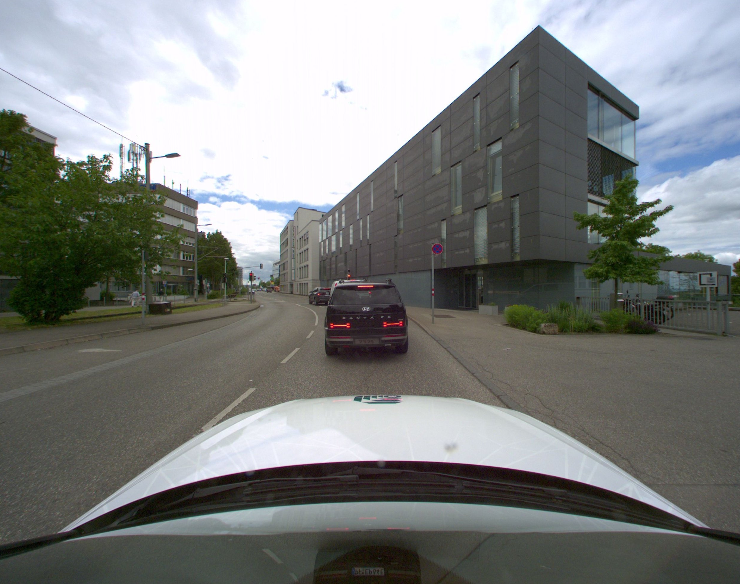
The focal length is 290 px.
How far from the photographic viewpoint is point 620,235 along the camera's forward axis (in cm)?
970

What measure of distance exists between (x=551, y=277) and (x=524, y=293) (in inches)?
70.9

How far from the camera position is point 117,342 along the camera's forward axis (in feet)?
28.8

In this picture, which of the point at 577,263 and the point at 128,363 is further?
the point at 577,263

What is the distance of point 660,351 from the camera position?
21.2 ft

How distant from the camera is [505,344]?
7161mm

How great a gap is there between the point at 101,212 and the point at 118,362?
7.22 metres

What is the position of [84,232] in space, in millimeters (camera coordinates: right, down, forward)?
(-9989, -2053, 10214)

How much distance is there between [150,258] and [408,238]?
1656cm

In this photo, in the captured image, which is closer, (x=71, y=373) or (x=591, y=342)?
(x=71, y=373)

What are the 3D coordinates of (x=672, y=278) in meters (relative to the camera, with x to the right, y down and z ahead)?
(23.01, -0.99, 21.59)

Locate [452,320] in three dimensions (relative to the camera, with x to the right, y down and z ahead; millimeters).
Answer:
(3453, 1183, 11966)

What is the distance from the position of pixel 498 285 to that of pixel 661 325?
27.4 ft

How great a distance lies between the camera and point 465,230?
1700 centimetres

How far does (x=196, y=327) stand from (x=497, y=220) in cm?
1520

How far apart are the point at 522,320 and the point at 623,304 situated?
16.7ft

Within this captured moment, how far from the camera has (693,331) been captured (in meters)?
9.97

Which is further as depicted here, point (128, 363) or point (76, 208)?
point (76, 208)

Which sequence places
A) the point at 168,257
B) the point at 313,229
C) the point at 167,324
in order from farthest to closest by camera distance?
the point at 313,229, the point at 168,257, the point at 167,324

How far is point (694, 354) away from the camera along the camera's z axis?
244 inches

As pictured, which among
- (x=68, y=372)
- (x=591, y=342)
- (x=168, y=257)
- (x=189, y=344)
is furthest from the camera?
(x=168, y=257)

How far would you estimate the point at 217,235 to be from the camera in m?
56.7

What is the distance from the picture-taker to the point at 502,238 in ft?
47.9
